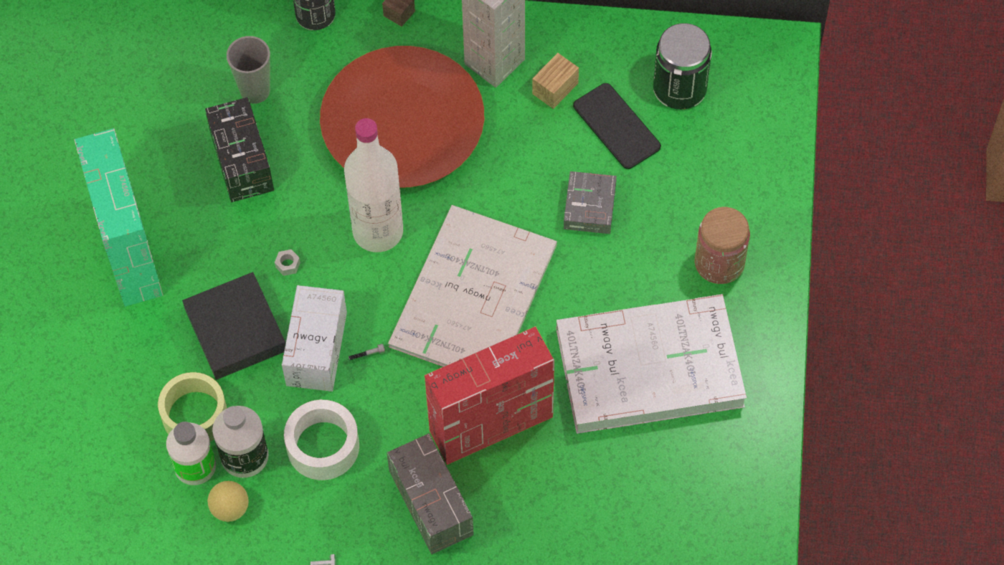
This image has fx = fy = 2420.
Q: Checking: how far is the phone @ column 617, row 125 from my camera right now? Roughly is fine.
A: About 3.7 metres.
Q: So how far away from us is the bottle @ column 373, row 191 in this picture? Roughly is fine.
A: About 3.4 metres.
Q: Find the depth of the box @ column 239, row 149. Roughly is fine.
A: About 3.6 metres.
Q: how far is the bottle @ column 373, row 191 from the jar @ column 722, row 245 in real life
Roughly is fine.
A: About 0.5 metres.
Q: depth of the jar @ column 722, row 245
Roughly is fine.
A: About 3.5 metres.
Q: If I drew a straight line from the spot at pixel column 597, row 417 to the box @ column 239, row 149, how long would it be? Roughly is fine.
A: About 0.7 metres.
Q: Please compute the straight-line distance between the phone @ column 617, row 125 and the spot at pixel column 429, row 281. Roughly is fine.
A: About 0.4 metres.
Q: How long would a straight line from the spot at pixel column 529, row 545 to the spot at pixel column 830, row 71 be? Roughly is fine.
A: About 1.7 metres.
